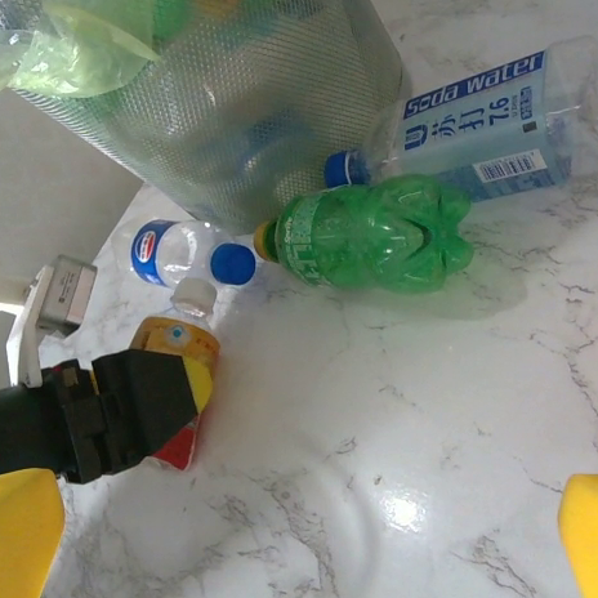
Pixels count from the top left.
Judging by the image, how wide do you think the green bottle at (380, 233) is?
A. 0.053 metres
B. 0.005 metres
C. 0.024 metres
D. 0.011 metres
A.
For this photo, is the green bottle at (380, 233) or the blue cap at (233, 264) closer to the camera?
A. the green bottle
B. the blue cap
A.
